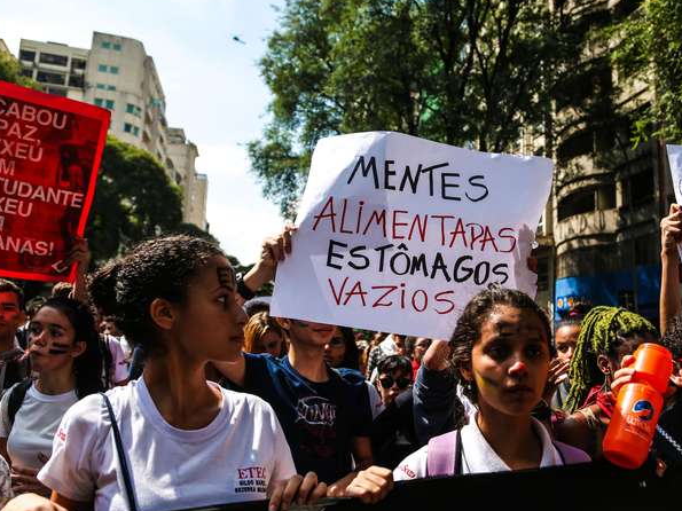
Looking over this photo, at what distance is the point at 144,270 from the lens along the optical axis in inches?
77.6

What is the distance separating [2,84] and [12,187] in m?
0.55

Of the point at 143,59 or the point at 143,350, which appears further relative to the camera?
the point at 143,59

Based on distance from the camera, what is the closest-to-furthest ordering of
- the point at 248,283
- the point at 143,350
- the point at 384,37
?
the point at 143,350 < the point at 248,283 < the point at 384,37

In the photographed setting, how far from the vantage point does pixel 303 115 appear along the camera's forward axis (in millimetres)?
21604

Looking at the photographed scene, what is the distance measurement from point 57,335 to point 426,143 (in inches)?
72.9

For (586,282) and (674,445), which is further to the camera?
(586,282)

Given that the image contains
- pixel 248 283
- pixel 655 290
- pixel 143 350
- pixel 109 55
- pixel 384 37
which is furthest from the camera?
pixel 109 55

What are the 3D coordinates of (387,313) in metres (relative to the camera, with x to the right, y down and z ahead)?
(0.19, 0.23, 2.78)

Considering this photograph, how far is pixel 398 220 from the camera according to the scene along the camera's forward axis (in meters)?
2.92

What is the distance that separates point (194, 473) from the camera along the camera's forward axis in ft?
5.56

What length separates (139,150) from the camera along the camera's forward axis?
130 ft

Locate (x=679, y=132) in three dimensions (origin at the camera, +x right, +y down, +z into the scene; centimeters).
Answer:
(538, -196, 1096)

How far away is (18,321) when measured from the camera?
439 cm

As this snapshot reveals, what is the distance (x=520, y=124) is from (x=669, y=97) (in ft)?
23.2

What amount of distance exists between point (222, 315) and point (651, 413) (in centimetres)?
112

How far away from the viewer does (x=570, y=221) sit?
26837mm

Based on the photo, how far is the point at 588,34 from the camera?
18446mm

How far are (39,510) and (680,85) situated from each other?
12.0 metres

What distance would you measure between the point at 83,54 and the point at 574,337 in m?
71.8

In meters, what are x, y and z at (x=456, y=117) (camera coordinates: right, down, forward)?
(2.91, -3.47, 17.59)

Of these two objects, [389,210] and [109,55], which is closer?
[389,210]

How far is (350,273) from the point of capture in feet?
9.34
